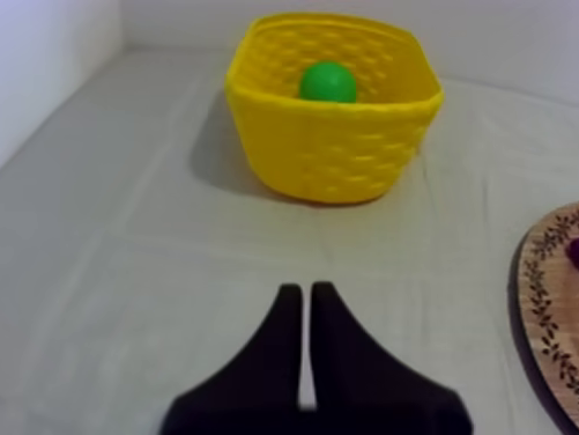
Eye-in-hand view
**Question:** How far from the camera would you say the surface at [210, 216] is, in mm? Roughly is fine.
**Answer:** About 417 millimetres

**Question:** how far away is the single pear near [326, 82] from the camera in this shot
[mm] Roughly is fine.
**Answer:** About 480 millimetres

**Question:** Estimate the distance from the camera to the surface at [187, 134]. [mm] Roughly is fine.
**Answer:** About 517 millimetres

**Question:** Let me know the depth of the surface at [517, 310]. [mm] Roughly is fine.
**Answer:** About 340 millimetres

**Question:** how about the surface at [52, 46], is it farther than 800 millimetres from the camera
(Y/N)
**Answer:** N

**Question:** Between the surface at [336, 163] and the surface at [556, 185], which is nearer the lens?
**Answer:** The surface at [336, 163]

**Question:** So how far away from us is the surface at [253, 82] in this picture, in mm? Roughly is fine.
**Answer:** About 466 millimetres

